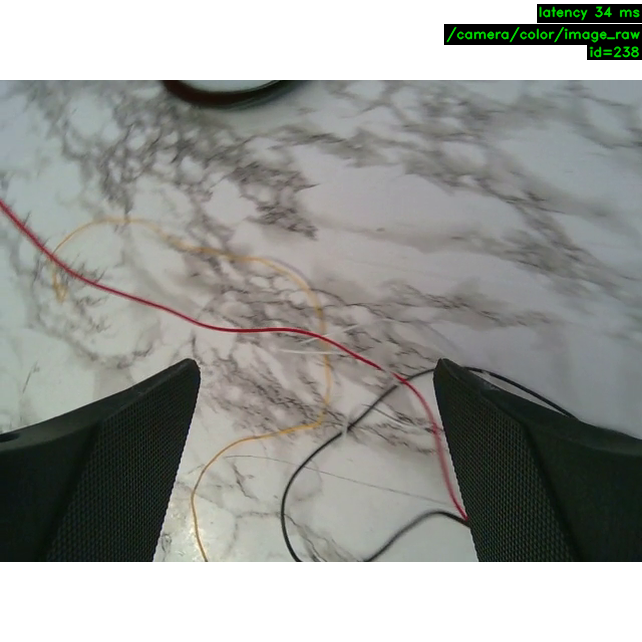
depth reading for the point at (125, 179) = 41.9 cm
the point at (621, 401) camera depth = 25.2 cm
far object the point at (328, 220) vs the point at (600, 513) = the point at (328, 220)
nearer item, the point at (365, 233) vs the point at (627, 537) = the point at (627, 537)
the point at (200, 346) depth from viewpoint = 33.2 cm
